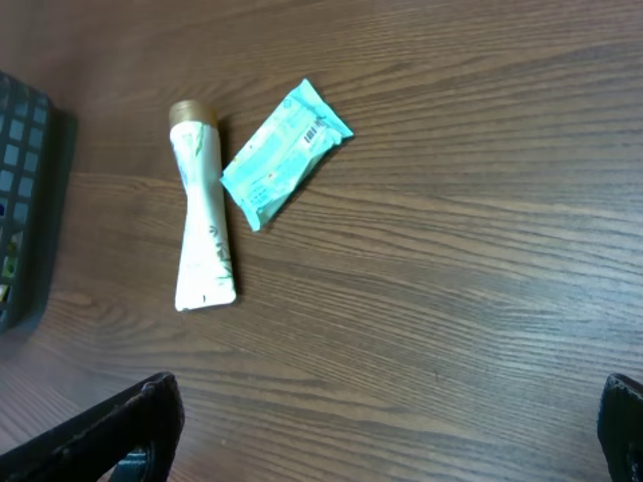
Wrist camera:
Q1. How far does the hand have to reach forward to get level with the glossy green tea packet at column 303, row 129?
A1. 13.1 inches

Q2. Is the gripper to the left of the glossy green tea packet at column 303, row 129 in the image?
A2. no

